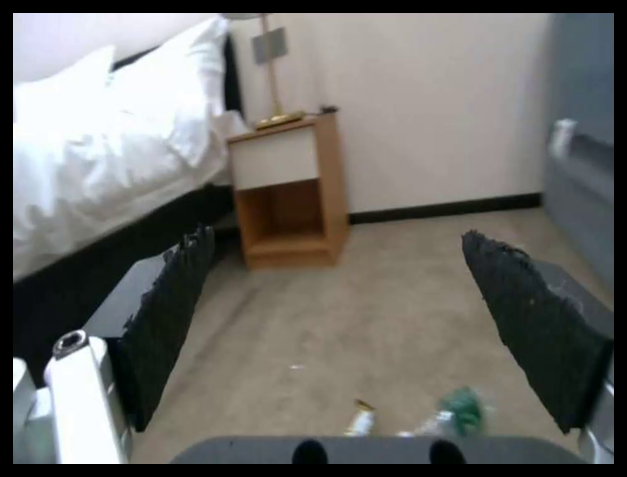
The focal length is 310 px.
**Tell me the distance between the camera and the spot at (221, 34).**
Around 1.477m.

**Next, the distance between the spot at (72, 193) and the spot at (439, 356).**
Around 0.924m.

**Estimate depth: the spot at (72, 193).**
Around 0.710m.

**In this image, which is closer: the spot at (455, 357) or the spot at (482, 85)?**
The spot at (455, 357).

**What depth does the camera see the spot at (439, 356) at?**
Around 0.737m.

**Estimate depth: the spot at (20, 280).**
Around 0.645m.

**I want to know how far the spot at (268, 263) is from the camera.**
Around 1.341m.

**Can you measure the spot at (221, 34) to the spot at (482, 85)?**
Around 1.205m.

